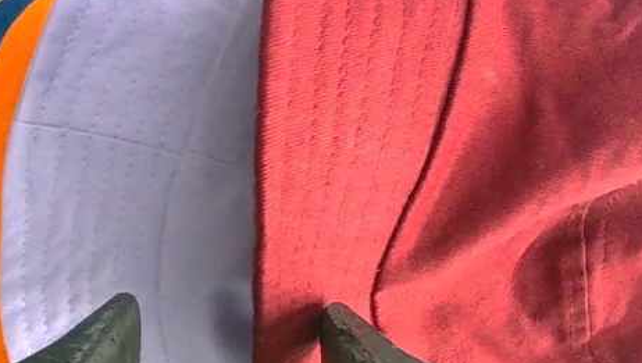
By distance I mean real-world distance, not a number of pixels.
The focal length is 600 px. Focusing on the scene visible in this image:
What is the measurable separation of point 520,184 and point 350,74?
0.05 metres

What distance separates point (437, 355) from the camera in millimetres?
168

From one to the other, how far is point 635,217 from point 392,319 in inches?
3.20

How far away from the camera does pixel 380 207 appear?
0.478 feet

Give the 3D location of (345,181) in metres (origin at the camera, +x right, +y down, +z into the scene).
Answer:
(0.005, 0.000, 0.138)

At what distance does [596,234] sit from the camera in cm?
18.4

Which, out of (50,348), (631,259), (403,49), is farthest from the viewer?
(631,259)

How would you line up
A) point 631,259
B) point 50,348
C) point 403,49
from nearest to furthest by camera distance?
point 50,348
point 403,49
point 631,259

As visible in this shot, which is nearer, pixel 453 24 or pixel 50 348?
pixel 50 348

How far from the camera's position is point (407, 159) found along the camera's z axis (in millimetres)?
146

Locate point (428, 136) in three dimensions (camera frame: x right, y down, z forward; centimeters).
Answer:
(2.4, -1.0, 14.7)

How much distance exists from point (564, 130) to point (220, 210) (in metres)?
0.09

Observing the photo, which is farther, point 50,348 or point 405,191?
point 405,191

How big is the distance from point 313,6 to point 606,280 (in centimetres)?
12.2

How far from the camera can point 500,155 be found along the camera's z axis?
15.7cm

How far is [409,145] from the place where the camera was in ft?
0.48

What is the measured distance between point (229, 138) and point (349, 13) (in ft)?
0.15

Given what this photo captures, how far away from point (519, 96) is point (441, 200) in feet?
0.10

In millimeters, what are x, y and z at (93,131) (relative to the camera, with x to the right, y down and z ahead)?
(-59, -13, 150)

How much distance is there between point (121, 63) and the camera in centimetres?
15.3

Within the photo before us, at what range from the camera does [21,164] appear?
0.488 feet

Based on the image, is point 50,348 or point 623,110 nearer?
point 50,348

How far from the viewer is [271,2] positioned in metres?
0.12
